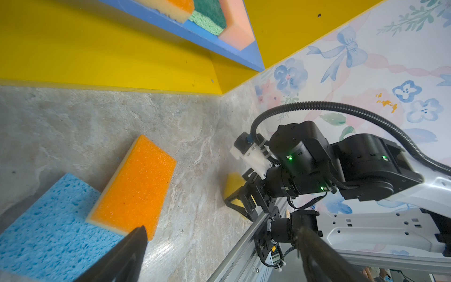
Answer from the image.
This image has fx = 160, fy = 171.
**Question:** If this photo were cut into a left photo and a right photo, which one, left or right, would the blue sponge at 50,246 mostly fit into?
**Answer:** left

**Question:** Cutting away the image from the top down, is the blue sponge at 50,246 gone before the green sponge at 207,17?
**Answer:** no

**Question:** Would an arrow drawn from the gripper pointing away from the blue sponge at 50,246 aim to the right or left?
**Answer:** right

